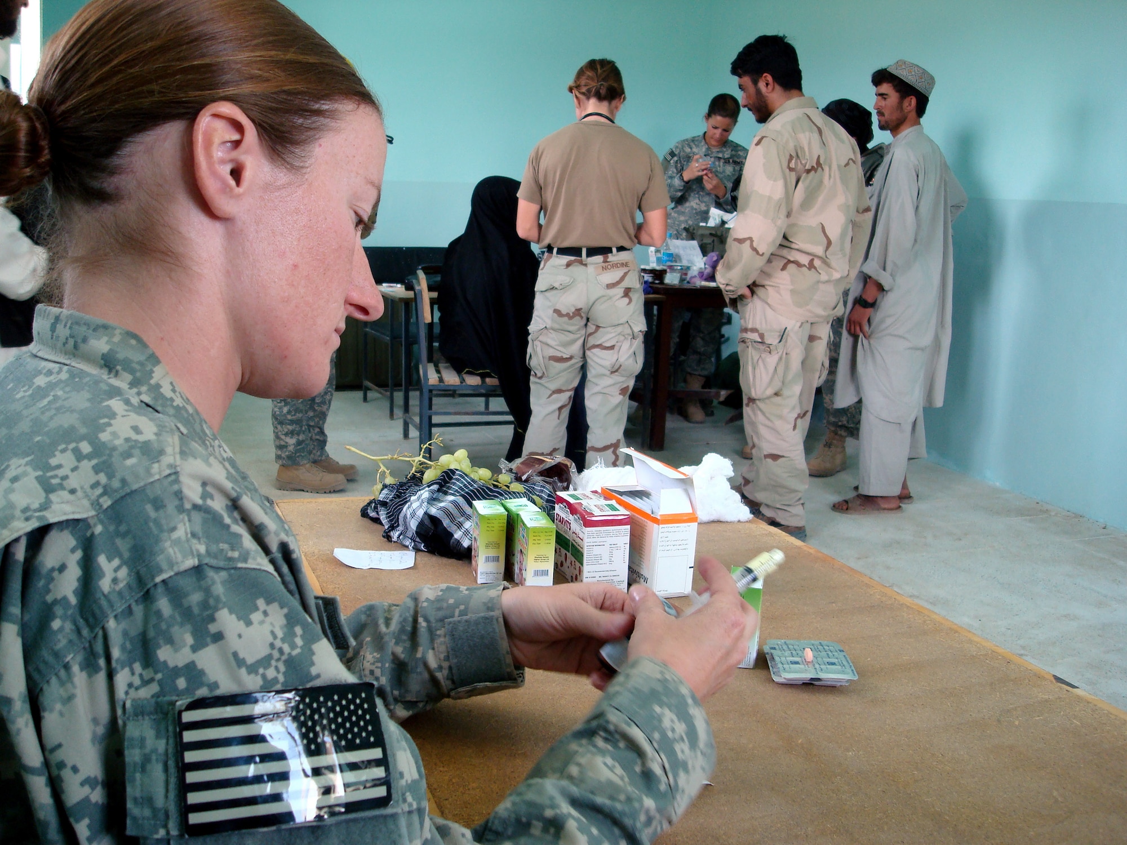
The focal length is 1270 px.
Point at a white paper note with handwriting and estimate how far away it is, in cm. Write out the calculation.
Position in the image: (374, 559)
Edge pixels: (332, 555), (413, 561)
Span in the image = √((413 − 332)² + (561 − 555)²) = 81 px
True span ≈ 12.3 cm
Distance from the camera = focal length × true span / span in the image = 1270 × 12.3 / 81 = 192.9 cm
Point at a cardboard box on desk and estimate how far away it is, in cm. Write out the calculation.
Position in the image: (659, 525)
Edge pixels: (648, 455), (670, 595)
Span in the image = √((670 − 648)² + (595 − 455)²) = 142 px
True span ≈ 20.4 cm
Distance from the camera = focal length × true span / span in the image = 1270 × 20.4 / 142 = 182.5 cm
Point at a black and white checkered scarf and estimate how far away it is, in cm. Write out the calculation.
Position in the image: (443, 510)
Edge pixels: (364, 517), (553, 494)
Span in the image = √((553 − 364)² + (517 − 494)²) = 190 px
True span ≈ 29.9 cm
Distance from the camera = focal length × true span / span in the image = 1270 × 29.9 / 190 = 199.9 cm
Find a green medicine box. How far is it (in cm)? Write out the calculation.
Position in the image: (488, 542)
Edge pixels: (488, 582), (489, 500)
Span in the image = √((489 − 488)² + (582 − 500)²) = 82 px
True span ≈ 12.1 cm
Distance from the camera = focal length × true span / span in the image = 1270 × 12.1 / 82 = 187.4 cm
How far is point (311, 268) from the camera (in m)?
1.26
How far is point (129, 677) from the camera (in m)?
1.05
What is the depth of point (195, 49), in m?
1.18
